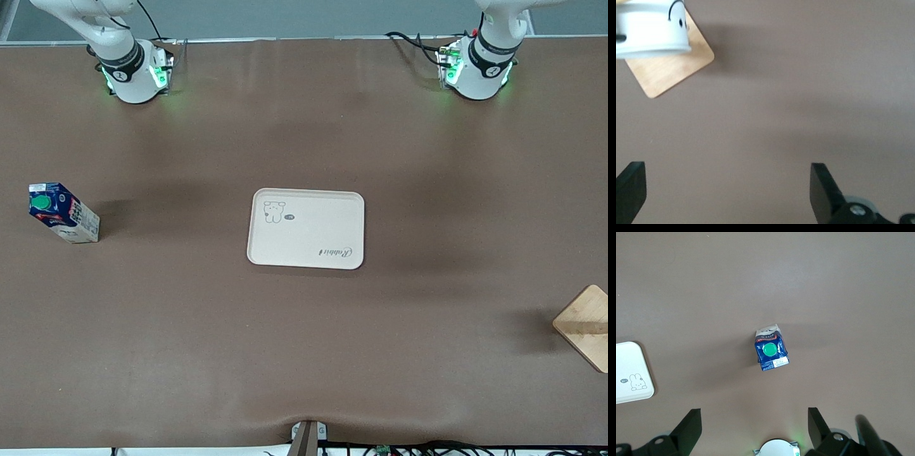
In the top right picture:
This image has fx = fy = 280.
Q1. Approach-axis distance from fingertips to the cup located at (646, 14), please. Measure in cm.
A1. 13.7 cm

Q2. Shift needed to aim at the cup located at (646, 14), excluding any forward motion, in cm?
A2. left: 9.4 cm, then up: 11.0 cm

